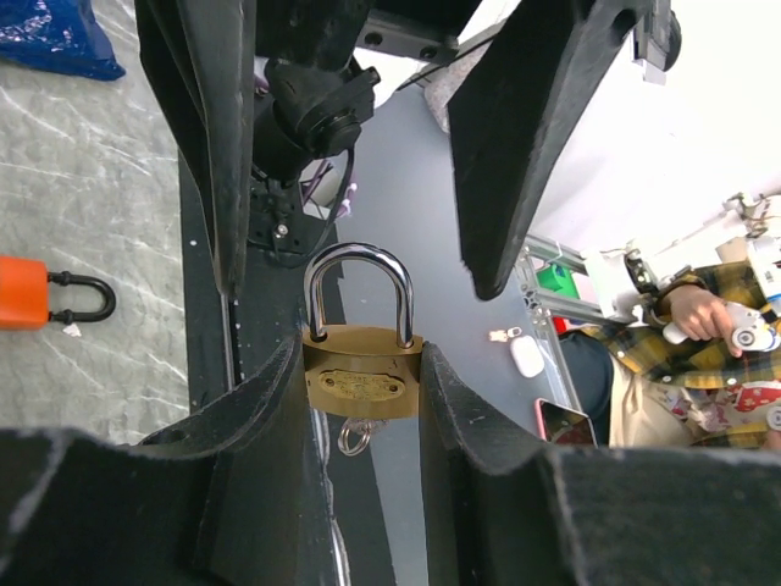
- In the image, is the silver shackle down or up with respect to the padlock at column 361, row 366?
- Up
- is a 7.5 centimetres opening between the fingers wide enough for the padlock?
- Yes
